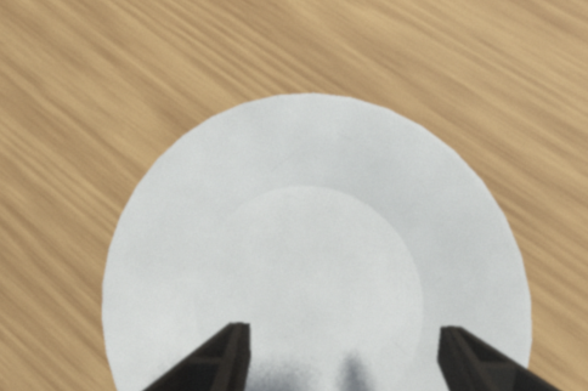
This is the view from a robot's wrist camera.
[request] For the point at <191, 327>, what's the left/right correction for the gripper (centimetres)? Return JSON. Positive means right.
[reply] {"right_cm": -7.8}
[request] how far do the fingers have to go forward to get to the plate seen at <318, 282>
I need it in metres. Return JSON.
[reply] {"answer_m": 0.113}
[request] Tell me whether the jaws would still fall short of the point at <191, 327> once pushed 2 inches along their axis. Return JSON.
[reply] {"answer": true}
